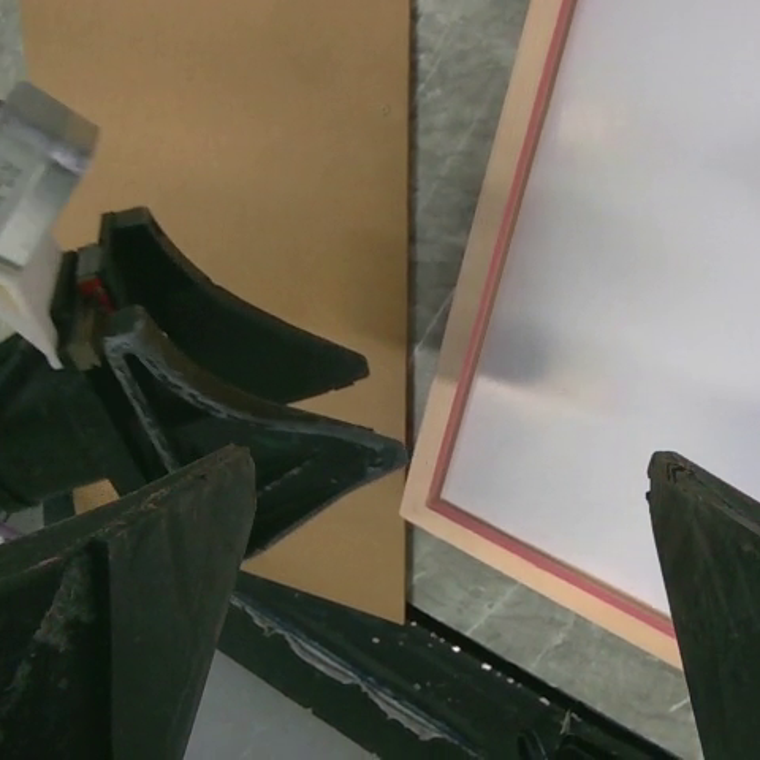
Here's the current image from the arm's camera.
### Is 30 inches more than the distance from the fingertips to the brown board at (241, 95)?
yes

